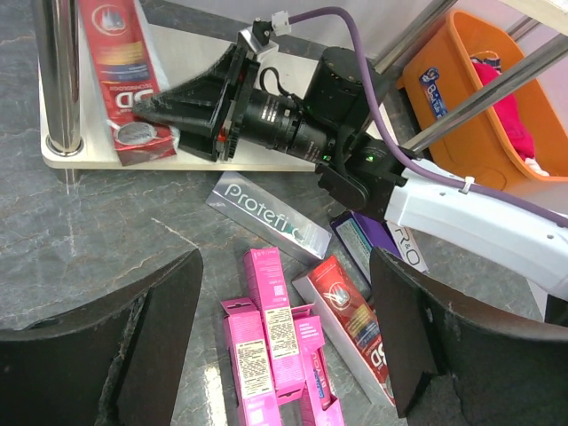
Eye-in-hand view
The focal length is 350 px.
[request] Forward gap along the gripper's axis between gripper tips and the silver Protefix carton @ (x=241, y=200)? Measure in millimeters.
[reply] 210mm
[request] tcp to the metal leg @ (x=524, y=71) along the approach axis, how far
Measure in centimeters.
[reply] 28.2cm
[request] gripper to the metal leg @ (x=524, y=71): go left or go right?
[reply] right
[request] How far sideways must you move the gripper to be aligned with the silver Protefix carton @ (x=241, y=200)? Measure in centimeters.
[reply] 5.7cm to the left
